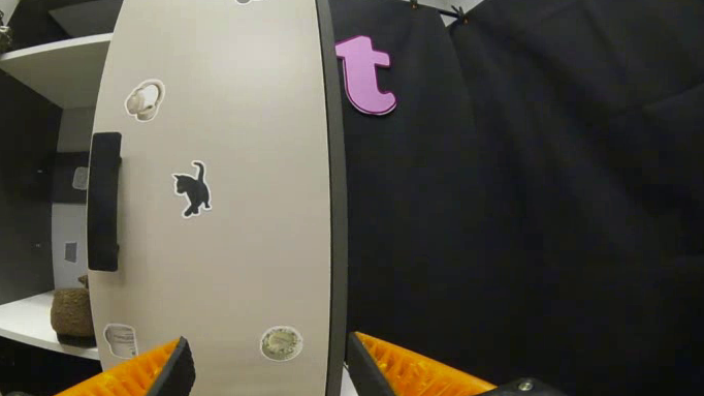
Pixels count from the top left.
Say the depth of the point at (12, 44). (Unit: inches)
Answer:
About 9.6 in
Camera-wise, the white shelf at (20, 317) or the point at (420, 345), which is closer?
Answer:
The white shelf at (20, 317)
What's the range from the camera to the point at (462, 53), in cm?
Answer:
About 96.6 cm
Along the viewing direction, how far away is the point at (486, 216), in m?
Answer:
About 0.882 m
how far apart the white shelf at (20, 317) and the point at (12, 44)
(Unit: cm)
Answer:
About 49.1 cm
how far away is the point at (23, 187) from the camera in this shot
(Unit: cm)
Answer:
About 35.3 cm
